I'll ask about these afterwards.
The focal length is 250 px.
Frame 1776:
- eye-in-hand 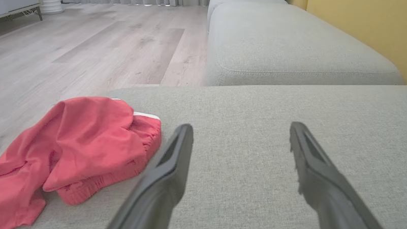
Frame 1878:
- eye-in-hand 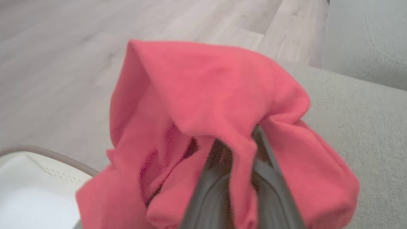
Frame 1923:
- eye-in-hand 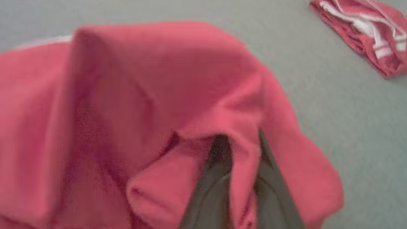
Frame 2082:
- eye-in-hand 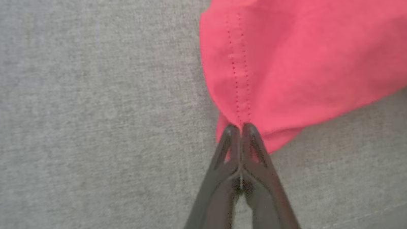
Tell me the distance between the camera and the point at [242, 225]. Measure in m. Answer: The estimated depth of the point at [242, 225] from the camera is 0.12 m.
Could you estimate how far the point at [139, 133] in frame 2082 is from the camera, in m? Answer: The camera's distance to the point at [139, 133] in frame 2082 comes out to 0.12 m.
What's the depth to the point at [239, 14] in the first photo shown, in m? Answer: The point at [239, 14] in the first photo shown is at a depth of 1.10 m.
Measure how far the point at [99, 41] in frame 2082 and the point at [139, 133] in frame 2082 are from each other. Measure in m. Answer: distance from the point at [99, 41] in frame 2082 to the point at [139, 133] in frame 2082 is roughly 0.05 m
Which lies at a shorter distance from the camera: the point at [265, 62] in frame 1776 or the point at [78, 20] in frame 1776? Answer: Of the point at [265, 62] in frame 1776 and the point at [78, 20] in frame 1776, the lower depth value goes to the point at [265, 62] in frame 1776.
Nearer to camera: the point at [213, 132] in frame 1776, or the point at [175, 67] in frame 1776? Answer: Looking at the point at [213, 132] in frame 1776 and the point at [175, 67] in frame 1776, what sits nearer the lens is the point at [213, 132] in frame 1776.
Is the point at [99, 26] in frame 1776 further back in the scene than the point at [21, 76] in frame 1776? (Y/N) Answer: Y
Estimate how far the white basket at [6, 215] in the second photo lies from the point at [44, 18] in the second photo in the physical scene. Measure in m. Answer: The vector from the point at [44, 18] in the second photo to the white basket at [6, 215] in the second photo has a length of 1.01 m.
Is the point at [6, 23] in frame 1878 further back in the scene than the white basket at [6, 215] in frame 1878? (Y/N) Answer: Y
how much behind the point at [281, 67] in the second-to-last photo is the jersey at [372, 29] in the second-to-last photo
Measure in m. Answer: The depth of the jersey at [372, 29] in the second-to-last photo exceeds that of the point at [281, 67] in the second-to-last photo by 0.04 m.
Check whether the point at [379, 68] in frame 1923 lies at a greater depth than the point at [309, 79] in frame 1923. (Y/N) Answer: Y
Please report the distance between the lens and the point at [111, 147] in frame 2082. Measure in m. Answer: Measured from the camera, the point at [111, 147] in frame 2082 is 0.11 m away.
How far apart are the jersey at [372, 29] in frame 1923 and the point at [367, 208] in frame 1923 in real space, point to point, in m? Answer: Between the jersey at [372, 29] in frame 1923 and the point at [367, 208] in frame 1923, the distance is 0.24 m.
